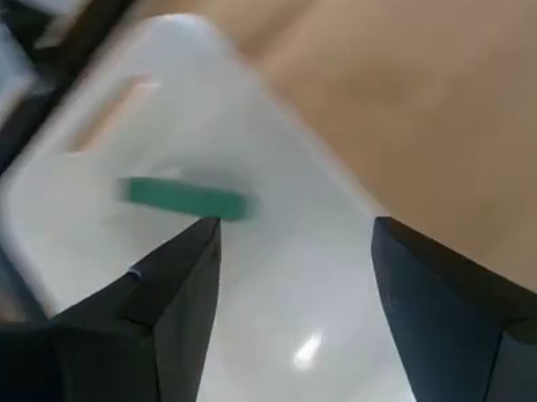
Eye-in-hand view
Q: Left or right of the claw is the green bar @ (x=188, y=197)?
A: Left
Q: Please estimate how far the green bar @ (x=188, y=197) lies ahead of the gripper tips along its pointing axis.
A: 0.127 meters
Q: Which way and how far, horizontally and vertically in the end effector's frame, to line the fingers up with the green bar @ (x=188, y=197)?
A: Left by 0.052 meters, then down by 0.047 meters
